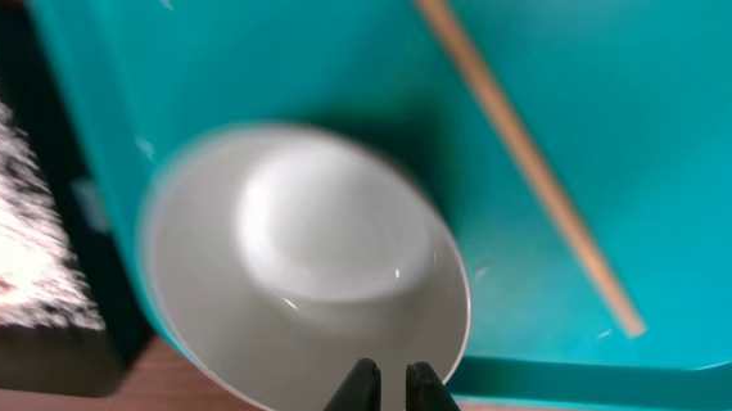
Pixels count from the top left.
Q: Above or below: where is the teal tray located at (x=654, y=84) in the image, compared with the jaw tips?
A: In the image, the teal tray located at (x=654, y=84) is above the jaw tips.
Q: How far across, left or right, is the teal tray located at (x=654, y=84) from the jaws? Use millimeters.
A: Roughly 89 mm right.
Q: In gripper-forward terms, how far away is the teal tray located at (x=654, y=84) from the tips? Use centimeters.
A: 7.7 cm along the approach axis.
